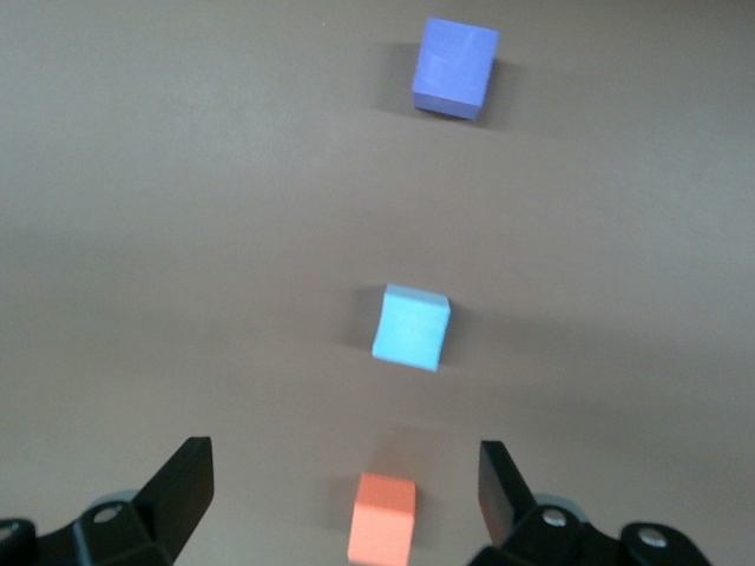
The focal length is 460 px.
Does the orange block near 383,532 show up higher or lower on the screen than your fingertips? lower
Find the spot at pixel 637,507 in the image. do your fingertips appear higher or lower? higher
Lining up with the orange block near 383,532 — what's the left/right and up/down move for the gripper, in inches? right by 0.7in and down by 8.8in
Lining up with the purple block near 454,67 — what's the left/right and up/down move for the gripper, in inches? right by 2.9in and up by 8.4in
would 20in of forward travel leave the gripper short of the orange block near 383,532 no
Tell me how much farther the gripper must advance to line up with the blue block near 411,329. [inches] 10.1in
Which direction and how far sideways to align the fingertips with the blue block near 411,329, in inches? right by 1.6in
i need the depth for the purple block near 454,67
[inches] 14.9in
